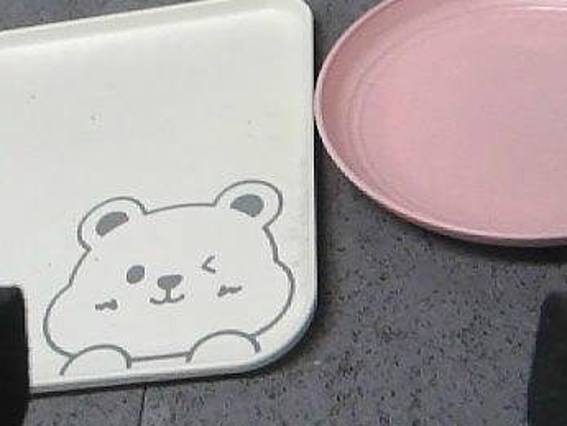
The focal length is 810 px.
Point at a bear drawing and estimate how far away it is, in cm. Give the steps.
Position in the image: (183, 282)
Edge pixels: (58, 294), (283, 264)
Span in pixels = sqrt((283 - 58)^2 + (294 - 264)^2) = 227 px
Real span: about 10.9 cm
Depth = focal length * real span / span in pixels = 810 * 10.9 / 227 = 38.9 cm
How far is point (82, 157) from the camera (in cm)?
45.6
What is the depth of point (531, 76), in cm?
42.8
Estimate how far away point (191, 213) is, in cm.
40.8
